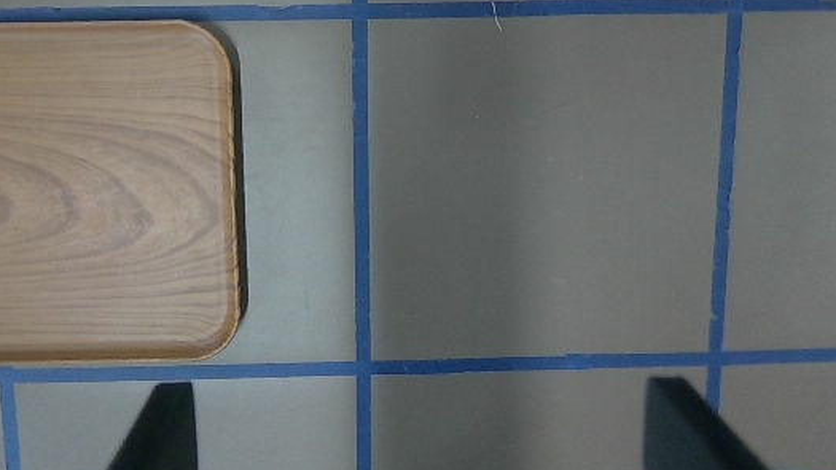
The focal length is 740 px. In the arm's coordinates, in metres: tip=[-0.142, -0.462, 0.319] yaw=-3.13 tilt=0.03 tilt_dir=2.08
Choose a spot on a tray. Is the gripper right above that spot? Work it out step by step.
Tray: at (40, 209)
Going straight down, the gripper lands at: (371, 157)
Error right in the image ≈ -0.217 m
Error up in the image ≈ -0.032 m
Image right, in the arm's axes = (cos(yaw), sin(yaw)) = (cos(-3.13), sin(-3.13)) = (-1.000, -0.012)
Image up, in the arm's axes = (-sin(yaw), cos(yaw)) = (0.012, -1.000)
Move = error right * image right + error up * image up = -0.217 * (-1.000, -0.012) + (-0.032) * (0.012, -1.000) = (0.217, 0.035) m
New position = tip + move = (-0.142, -0.462) + (0.217, 0.035) = (0.075, -0.427) m
Length of the move = sqrt(0.217^2 + 0.035^2) = 0.220 m
Lined up (within 0.02 m)? 0.220 >= 0.02, so no
